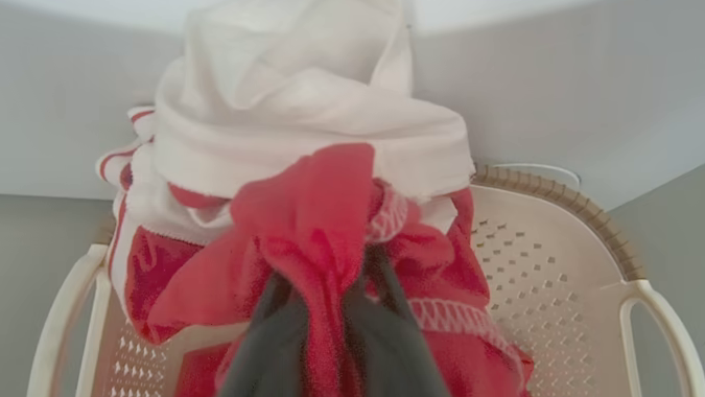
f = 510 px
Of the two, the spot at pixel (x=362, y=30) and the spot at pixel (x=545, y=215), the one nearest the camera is the spot at pixel (x=362, y=30).
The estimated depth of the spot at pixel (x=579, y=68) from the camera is 236 millimeters.
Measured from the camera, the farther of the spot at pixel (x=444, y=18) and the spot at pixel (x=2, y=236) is the spot at pixel (x=2, y=236).
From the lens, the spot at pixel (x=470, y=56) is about 224 millimeters away.
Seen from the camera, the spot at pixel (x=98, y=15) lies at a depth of 193 millimeters.
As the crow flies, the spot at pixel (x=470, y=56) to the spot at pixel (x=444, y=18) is 27 millimeters.
